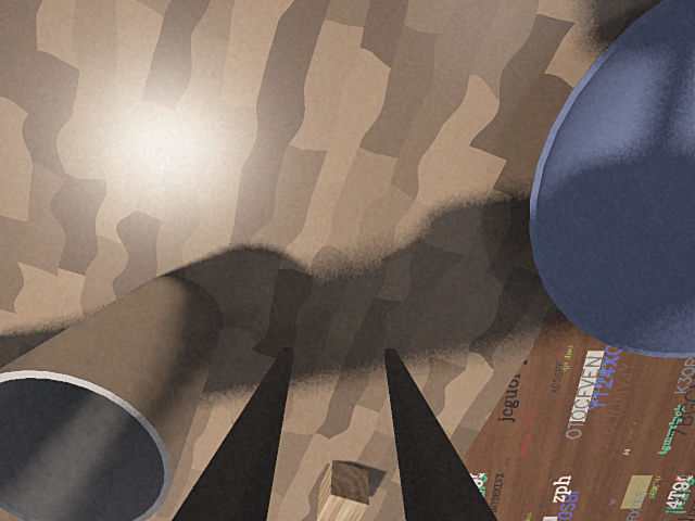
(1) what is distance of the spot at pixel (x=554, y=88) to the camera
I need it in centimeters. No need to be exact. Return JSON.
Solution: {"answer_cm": 20}
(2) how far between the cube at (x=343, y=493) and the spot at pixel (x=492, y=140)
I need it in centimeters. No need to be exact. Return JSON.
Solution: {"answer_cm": 24}
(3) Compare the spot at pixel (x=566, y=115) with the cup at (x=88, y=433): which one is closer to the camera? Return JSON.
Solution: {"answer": "spot at pixel (x=566, y=115)"}
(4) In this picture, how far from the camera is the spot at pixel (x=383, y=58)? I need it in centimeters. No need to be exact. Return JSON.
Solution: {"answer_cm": 20}
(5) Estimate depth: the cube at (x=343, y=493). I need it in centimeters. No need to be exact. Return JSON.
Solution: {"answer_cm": 27}
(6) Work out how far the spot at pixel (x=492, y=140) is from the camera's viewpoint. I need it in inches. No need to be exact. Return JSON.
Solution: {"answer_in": 8}
